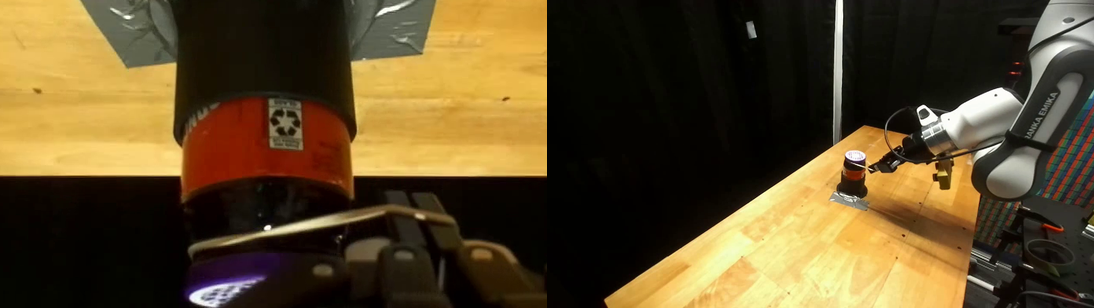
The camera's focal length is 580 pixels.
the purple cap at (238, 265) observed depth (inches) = 7.9
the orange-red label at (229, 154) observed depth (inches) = 8.4
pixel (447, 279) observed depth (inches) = 5.4
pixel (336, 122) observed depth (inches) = 9.2
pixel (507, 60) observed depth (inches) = 13.2
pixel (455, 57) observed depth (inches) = 13.0
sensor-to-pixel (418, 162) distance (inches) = 19.5
